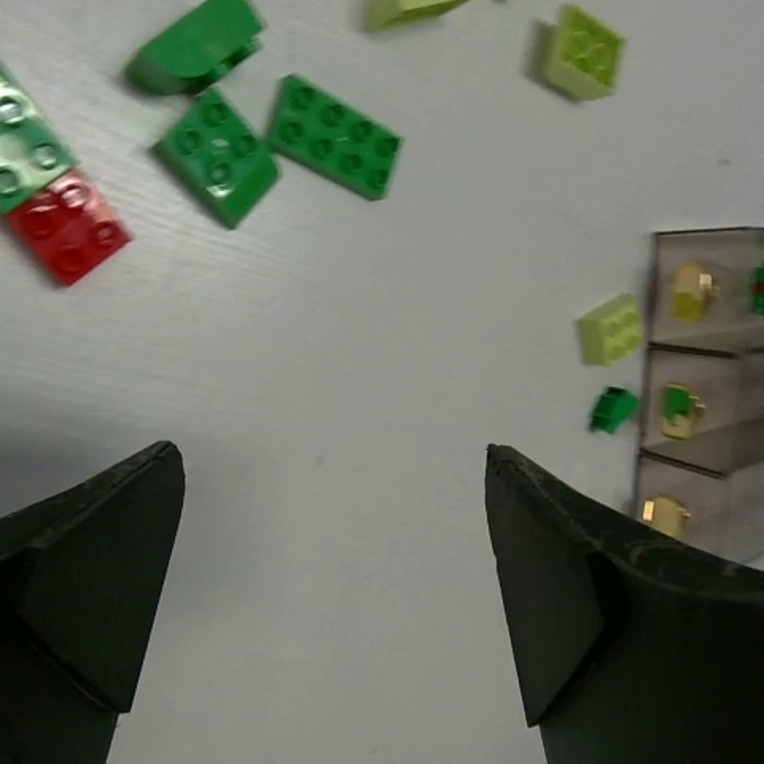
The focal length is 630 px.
Operator: To push the dark green lego at (212,150) away from the small green brick at (611,327), should I put my hand on the left or right side of the dark green lego at (212,150), as seen from the camera?
Robot: Right
Operator: In a re-render with exponential distance fog, which would show weaker contrast, the small green brick at (611,327) or the dark green lego at (212,150)?
Robot: The small green brick
Operator: Which would be the incorrect pick if the instruction was 'take the one on the right in this view', the dark green lego at (212,150) or the small green brick at (611,327)?
Robot: The dark green lego
